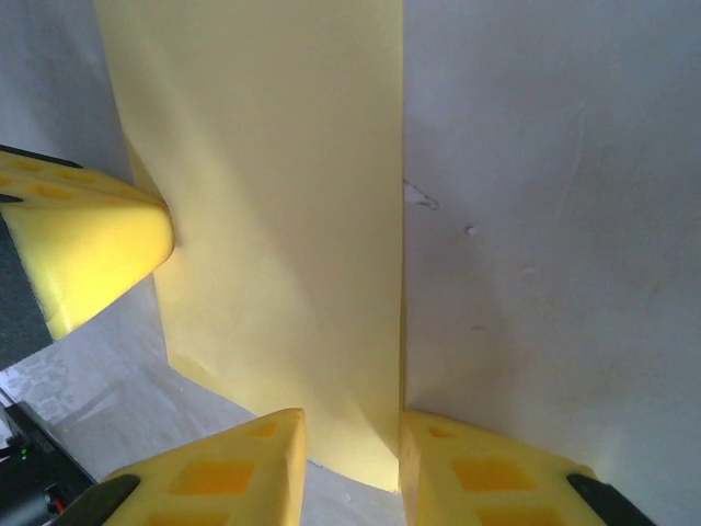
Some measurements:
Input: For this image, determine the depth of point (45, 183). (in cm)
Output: 10.9 cm
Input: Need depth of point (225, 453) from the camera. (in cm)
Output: 7.1 cm
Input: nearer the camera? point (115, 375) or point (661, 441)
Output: point (661, 441)
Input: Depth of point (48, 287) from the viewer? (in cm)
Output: 10.0 cm
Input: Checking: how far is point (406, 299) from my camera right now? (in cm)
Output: 8.2 cm
